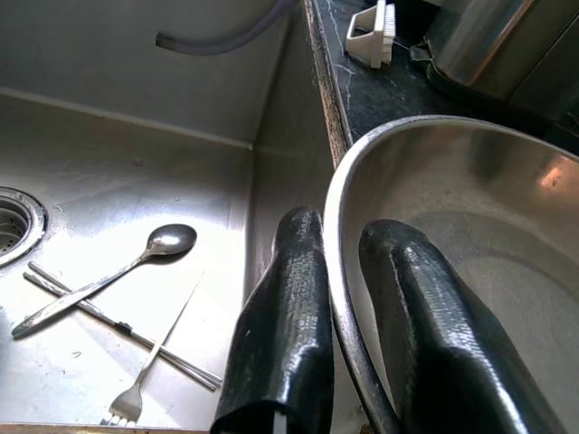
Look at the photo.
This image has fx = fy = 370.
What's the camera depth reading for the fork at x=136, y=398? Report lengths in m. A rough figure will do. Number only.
0.30
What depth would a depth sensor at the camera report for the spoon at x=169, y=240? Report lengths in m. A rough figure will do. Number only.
0.40
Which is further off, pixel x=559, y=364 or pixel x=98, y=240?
pixel x=98, y=240
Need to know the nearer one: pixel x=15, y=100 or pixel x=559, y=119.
pixel x=559, y=119
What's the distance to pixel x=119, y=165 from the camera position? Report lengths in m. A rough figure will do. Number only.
0.45
